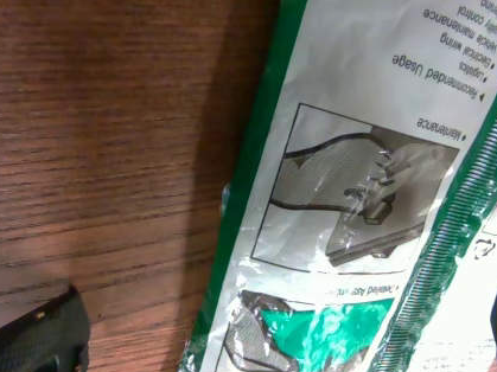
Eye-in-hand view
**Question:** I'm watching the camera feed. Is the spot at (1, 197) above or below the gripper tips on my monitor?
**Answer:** above

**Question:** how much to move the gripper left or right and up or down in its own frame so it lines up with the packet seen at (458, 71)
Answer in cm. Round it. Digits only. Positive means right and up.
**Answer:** +5, +5

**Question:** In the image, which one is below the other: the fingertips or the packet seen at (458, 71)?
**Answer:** the fingertips

